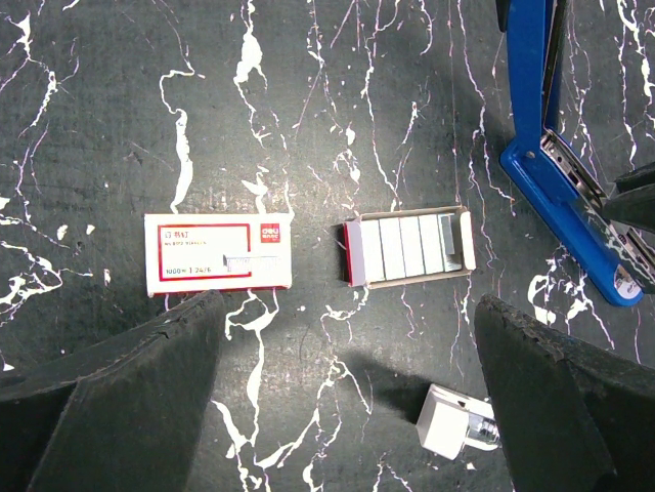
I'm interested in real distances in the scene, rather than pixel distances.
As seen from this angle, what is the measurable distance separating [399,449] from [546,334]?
0.19 metres

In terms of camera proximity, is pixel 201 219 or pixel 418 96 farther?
pixel 418 96

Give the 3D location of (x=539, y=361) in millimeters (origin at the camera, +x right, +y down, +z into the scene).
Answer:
(46, 25, 93)

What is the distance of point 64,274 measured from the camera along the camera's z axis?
0.703 ft

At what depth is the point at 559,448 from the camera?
8.4cm

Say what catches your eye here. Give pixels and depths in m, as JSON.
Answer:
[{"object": "red-and-white staple box", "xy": [218, 253], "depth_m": 0.219}, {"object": "small white oblong gadget", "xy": [456, 421], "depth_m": 0.194}, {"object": "blue stapler", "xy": [531, 91], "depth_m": 0.226}, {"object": "staples", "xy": [411, 246], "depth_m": 0.258}]

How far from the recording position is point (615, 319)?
0.31 metres

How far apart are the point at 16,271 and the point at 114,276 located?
1.58 inches

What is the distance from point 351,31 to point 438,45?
0.06 meters

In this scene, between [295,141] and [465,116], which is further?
[465,116]

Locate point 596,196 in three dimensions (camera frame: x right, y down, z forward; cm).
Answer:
(17.1, -3.2, 26.9)

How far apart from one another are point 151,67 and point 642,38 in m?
0.35

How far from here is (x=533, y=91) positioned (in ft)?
0.74

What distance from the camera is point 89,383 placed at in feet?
0.25

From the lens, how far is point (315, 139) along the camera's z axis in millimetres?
250

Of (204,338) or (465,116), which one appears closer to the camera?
(204,338)

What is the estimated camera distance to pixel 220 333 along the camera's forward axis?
14.9 cm

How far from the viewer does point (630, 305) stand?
31.5cm
